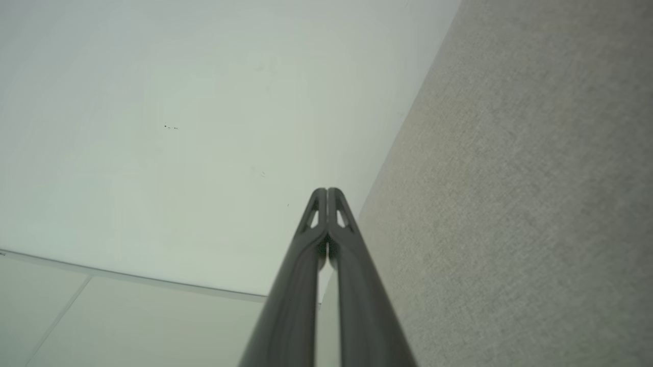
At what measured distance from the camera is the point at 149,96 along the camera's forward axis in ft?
2.003

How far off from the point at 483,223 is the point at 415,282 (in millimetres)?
104

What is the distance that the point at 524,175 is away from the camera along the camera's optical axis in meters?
0.159

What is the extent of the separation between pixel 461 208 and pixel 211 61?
582 millimetres

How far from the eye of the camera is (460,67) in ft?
0.829

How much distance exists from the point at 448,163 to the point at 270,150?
0.517 metres

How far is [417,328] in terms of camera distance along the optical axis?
236 mm

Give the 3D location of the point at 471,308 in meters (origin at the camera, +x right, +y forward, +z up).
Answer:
(0.109, 0.181, -0.096)

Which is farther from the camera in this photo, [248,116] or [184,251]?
[184,251]

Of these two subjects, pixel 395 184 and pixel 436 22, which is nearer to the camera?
pixel 395 184

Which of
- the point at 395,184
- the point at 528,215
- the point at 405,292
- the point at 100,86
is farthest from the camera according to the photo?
the point at 100,86

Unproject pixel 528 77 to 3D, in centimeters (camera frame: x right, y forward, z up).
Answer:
(14.4, 16.9, 7.1)

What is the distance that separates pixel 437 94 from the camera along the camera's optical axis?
0.288 meters

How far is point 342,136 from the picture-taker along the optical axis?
643 mm

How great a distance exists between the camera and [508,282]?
156mm

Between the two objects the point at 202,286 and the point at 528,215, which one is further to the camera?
the point at 202,286

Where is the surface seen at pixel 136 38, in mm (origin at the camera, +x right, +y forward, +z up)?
(-415, 535, 311)

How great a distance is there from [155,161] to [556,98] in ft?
2.815

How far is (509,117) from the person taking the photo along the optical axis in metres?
0.179

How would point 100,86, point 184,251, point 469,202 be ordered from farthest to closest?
point 184,251 > point 100,86 > point 469,202

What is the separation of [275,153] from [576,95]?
61.5 centimetres

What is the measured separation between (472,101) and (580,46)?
0.087m

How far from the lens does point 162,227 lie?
88.4cm
